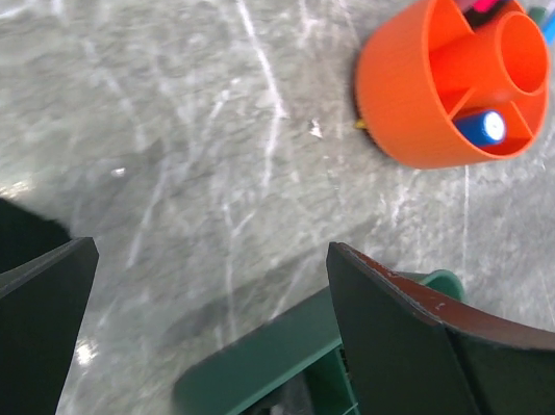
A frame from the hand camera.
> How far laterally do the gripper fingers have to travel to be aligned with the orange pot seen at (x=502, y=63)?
20cm right
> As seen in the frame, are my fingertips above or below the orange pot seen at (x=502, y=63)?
below
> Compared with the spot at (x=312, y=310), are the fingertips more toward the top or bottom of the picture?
top
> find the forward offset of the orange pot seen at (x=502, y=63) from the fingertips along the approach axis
18cm
